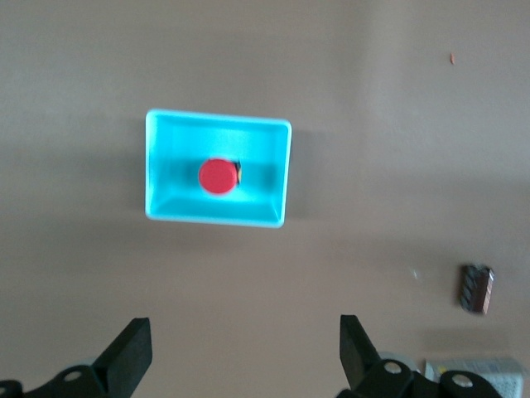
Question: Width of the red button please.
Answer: About 38 mm.

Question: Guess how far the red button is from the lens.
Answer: About 316 mm.

